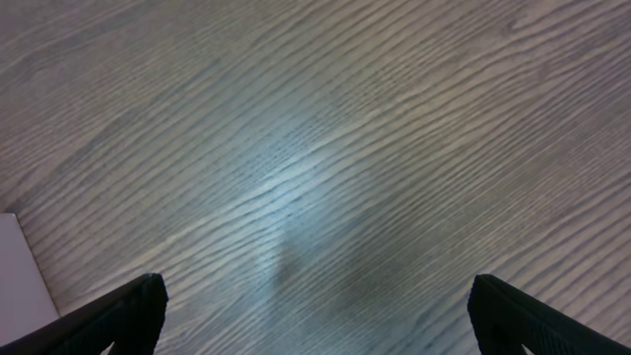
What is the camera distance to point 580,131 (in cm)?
27.9

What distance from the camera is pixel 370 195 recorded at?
0.274 metres

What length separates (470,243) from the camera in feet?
0.876

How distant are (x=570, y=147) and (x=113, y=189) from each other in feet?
1.318

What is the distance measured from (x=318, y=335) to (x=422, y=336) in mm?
84

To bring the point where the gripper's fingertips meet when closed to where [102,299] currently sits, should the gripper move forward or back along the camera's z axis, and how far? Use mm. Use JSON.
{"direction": "back", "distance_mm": 20}

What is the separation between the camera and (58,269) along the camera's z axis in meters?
0.269

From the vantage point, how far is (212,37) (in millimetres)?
299

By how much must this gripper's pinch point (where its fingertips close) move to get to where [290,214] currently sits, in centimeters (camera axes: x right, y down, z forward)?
(-1.9, -0.2, 17.8)

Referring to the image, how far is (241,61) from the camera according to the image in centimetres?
29.5

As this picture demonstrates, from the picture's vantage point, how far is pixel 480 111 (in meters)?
0.284

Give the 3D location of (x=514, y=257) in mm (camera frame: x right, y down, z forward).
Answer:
(168, 68, 264)

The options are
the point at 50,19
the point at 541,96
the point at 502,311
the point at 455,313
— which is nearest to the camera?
the point at 502,311

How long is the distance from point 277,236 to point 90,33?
263mm

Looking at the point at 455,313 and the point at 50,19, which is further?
the point at 50,19

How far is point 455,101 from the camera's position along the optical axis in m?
0.285

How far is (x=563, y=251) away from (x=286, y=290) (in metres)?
0.233

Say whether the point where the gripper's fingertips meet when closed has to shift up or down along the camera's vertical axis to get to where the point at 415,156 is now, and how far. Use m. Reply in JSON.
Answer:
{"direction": "up", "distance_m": 0.052}

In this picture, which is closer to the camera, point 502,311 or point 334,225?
point 502,311

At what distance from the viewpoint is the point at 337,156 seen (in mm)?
280

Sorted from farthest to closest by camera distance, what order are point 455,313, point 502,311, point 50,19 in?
point 50,19, point 455,313, point 502,311

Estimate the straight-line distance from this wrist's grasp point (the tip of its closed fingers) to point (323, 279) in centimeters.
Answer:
17.7

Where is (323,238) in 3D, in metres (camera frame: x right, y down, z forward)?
(0.009, 0.052, 0.270)

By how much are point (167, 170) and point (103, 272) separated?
101 mm

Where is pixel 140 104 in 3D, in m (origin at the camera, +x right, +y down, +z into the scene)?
(-0.157, -0.066, 0.290)

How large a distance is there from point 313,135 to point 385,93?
7.6 centimetres

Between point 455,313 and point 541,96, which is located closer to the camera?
point 455,313
